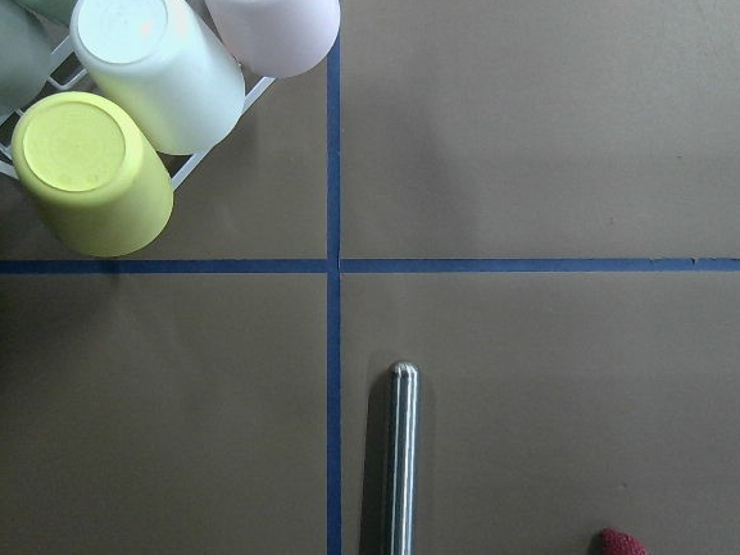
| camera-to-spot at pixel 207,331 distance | 42.4 centimetres |
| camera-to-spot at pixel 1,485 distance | 41.0 centimetres |
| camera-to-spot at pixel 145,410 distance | 41.7 centimetres |
